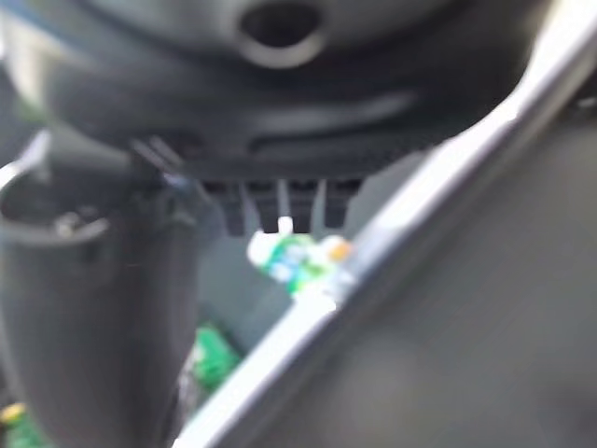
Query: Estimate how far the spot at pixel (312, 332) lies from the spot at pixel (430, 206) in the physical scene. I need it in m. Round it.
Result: approx. 0.11 meters
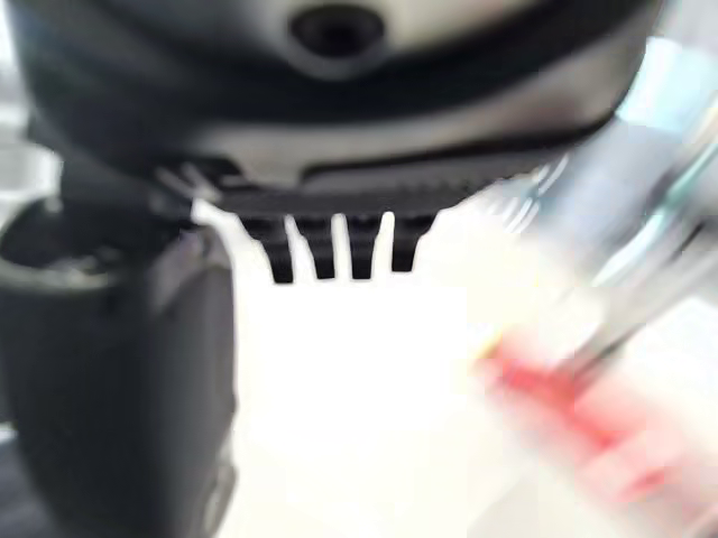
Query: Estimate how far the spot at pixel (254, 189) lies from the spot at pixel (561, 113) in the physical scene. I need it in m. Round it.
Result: approx. 0.05 meters
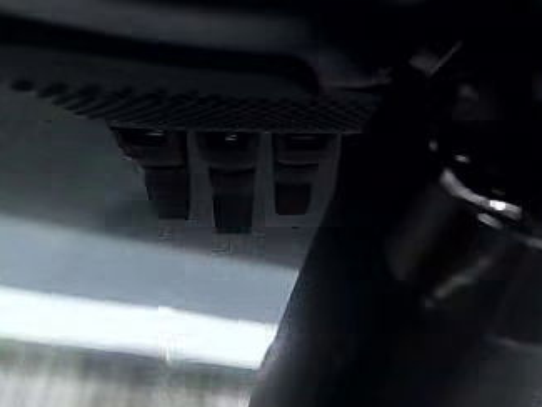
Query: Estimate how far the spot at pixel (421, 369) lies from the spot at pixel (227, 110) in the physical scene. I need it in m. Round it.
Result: approx. 0.04 meters
